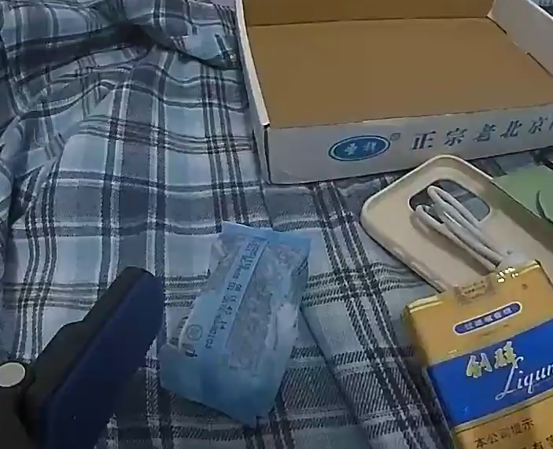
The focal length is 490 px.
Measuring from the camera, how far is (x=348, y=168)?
246 millimetres

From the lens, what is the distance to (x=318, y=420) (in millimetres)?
169

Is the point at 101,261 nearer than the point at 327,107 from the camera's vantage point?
Yes

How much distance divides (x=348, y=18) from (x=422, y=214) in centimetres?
22.0

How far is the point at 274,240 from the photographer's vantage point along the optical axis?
7.73 inches

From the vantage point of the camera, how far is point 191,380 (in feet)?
0.520

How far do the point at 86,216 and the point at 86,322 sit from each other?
0.160 meters

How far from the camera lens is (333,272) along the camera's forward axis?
0.695 feet

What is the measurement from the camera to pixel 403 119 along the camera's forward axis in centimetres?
22.6

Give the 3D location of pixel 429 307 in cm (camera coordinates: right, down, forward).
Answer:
(5.5, 3.2, 17.2)

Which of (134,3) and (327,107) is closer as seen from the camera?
(327,107)

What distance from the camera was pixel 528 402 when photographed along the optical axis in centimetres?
13.9

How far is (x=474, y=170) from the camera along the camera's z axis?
24.3 cm

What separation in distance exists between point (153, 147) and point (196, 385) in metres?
0.157

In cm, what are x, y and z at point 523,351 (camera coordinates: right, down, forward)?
(8.3, 4.8, 15.0)

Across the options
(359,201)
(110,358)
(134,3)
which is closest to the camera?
(110,358)

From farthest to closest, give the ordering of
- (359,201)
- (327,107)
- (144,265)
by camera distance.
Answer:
(327,107)
(359,201)
(144,265)

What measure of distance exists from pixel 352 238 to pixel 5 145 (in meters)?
0.211

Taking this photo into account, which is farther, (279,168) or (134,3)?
(134,3)

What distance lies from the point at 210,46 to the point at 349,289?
0.712 feet

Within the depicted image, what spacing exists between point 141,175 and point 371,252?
0.130m

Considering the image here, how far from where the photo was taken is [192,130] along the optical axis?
11.47 inches

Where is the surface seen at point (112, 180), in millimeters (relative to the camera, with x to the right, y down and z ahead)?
(-88, -21, 250)
